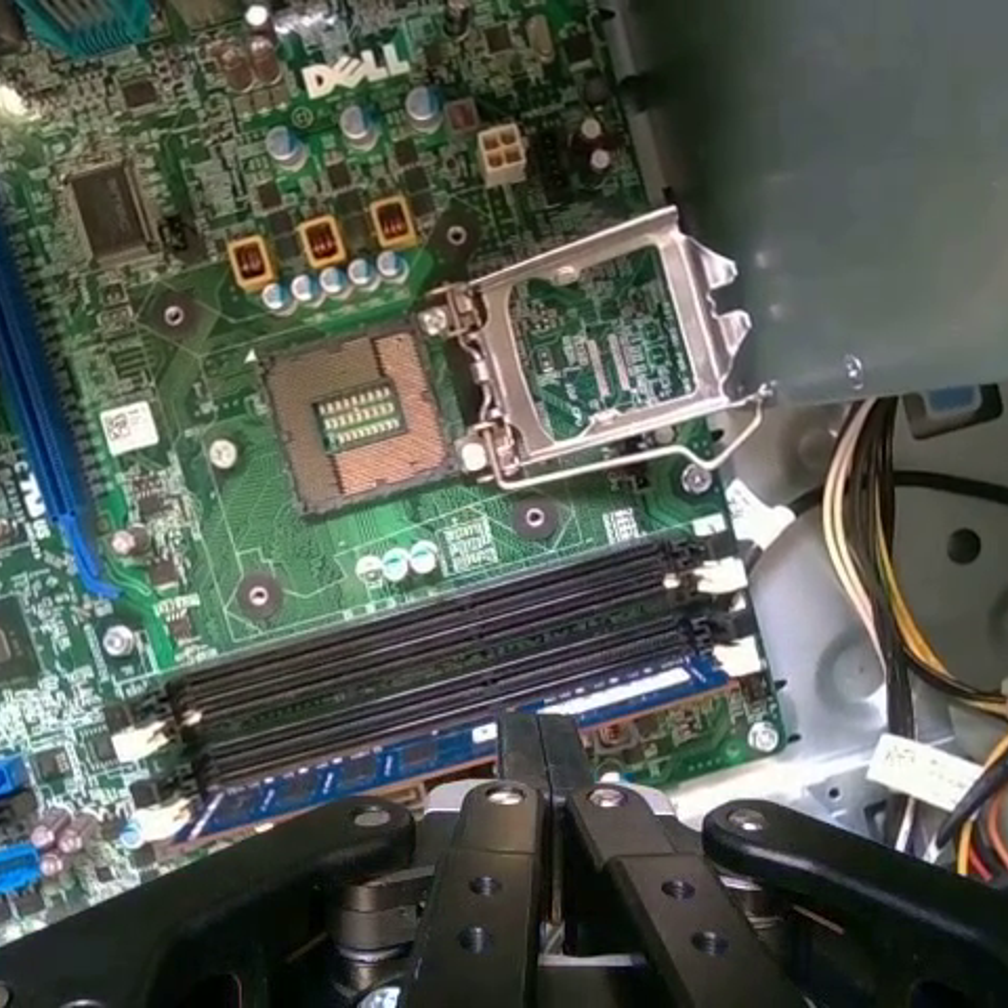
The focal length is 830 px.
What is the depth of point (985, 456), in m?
0.228
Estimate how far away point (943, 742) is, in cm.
22.7
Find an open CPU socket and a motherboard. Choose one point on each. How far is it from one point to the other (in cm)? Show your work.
Open CPU socket: at (353, 412), depth ≈ 21.3 cm
Motherboard: at (227, 507), depth ≈ 21.5 cm
Offset in the image plane ≈ 4.1 cm
Depth offset = 21.5 − 21.3 = 0.2 cm
Total distance = √(offset in the image plane² + depth offset²) = √(4.1² + 0.2²) = 4.1 cm
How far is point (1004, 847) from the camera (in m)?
0.206
